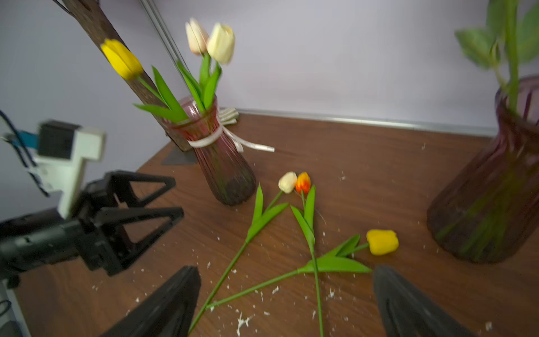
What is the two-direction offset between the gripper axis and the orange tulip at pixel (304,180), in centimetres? You'd move 6cm to the right and 12cm down.
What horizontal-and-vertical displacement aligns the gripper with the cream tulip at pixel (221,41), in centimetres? Go 8cm to the left and 12cm up.
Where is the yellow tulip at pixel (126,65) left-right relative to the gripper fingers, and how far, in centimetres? It comes to 23cm to the left.
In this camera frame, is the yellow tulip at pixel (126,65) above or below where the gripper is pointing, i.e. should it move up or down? It's up.
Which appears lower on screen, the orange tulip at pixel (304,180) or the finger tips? The finger tips are lower in the image.
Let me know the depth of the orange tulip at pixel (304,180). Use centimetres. 41cm from the camera.
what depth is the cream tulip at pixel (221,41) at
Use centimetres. Roughly 25cm.
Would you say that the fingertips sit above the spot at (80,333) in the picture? Yes.
